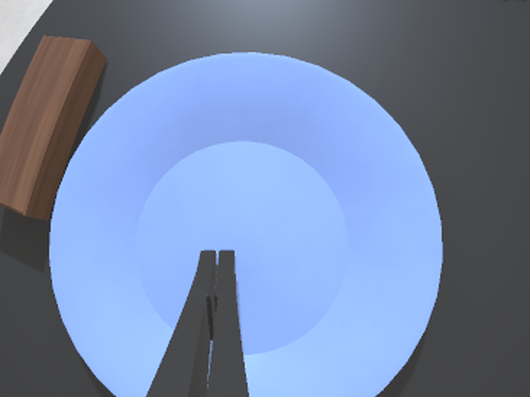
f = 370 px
> by how far is the plate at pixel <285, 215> above or below the gripper axis in the wrist cam image
Report lengths in centimeters. A rough figure will do.
Up by 2 centimeters
> Within 1.7 centimeters, is the end effector aimed at pixel <194, 148>? True or false?
False
> In the direction the gripper is pointing, how far off is pixel <304, 136>, in centimeters? A rough figure will do.
2 centimeters
> Which horizontal and vertical shift centers the end effector on the block at <42, 125>, in centimeters? A rough figure will do.
Left by 8 centimeters, up by 5 centimeters
> Could you tell me the side and height adjustment to line the gripper up with pixel <304, 136>, in centimeters? A rough figure will do.
Right by 3 centimeters, up by 5 centimeters
